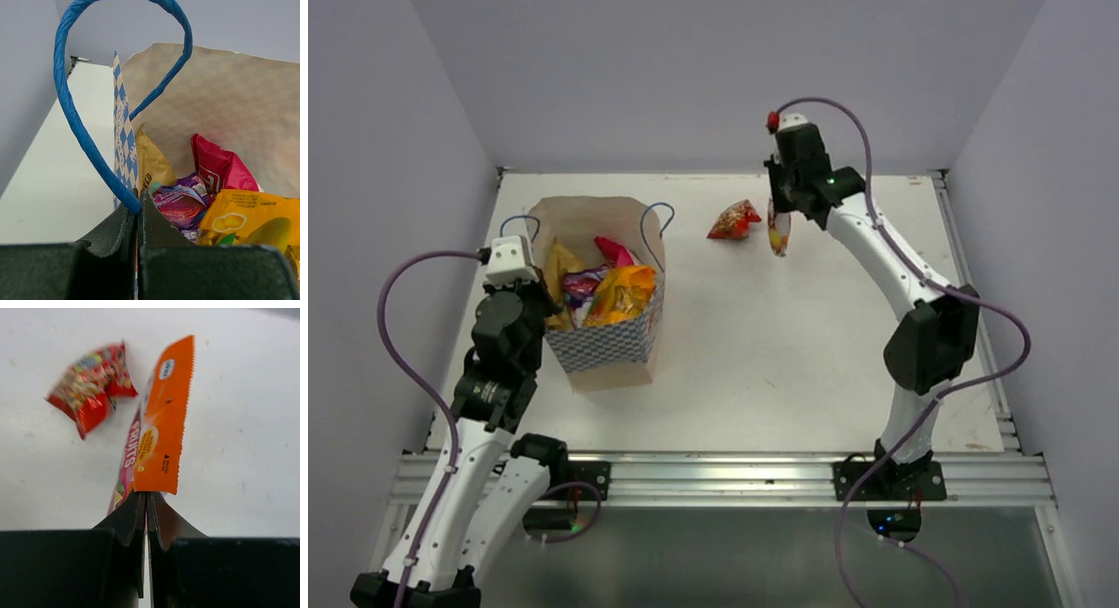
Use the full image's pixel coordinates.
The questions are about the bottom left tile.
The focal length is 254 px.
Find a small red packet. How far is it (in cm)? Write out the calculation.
Pixel: (91, 386)
Edges: (64, 412), (125, 362)
Size in the image = sqrt((125 - 64)^2 + (412 - 362)^2) = 79 px
True size ≈ 9.5 cm
Distance = focal length * true size / size in the image = 254 * 9.5 / 79 = 30.5 cm
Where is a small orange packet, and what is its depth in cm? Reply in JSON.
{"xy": [163, 437], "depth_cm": 12.4}
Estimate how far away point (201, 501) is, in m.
0.365
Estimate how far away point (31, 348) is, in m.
0.343
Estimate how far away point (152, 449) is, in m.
0.124
